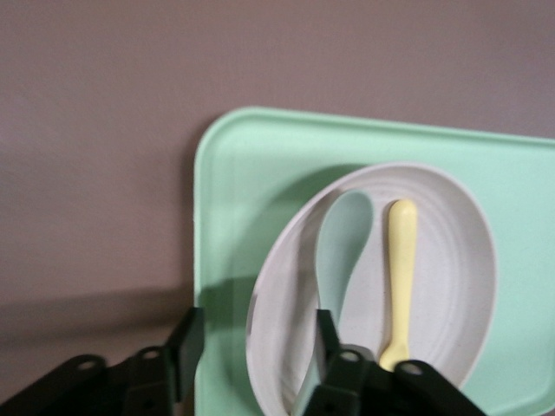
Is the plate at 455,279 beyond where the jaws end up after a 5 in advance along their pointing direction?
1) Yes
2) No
2

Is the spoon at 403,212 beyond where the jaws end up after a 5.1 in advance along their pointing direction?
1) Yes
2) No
2

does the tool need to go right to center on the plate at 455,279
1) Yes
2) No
1

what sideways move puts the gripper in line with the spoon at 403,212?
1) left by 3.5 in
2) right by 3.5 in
2

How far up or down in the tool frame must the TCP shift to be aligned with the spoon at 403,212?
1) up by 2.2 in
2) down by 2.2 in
1

